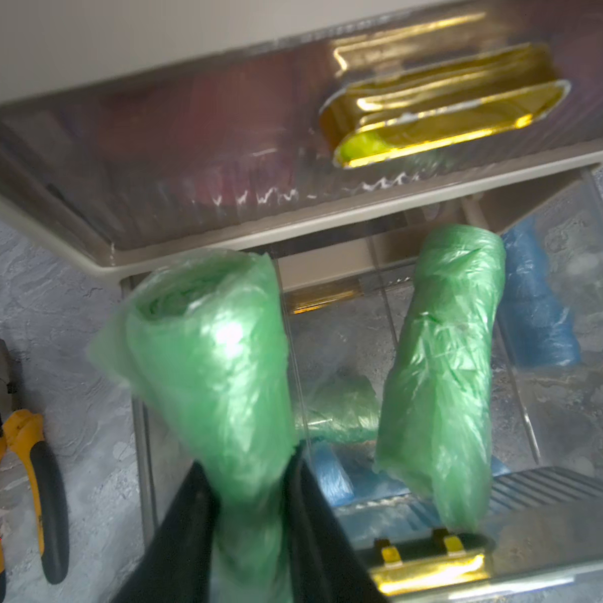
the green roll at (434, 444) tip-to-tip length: 10.7 cm
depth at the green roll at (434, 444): 12.9 cm
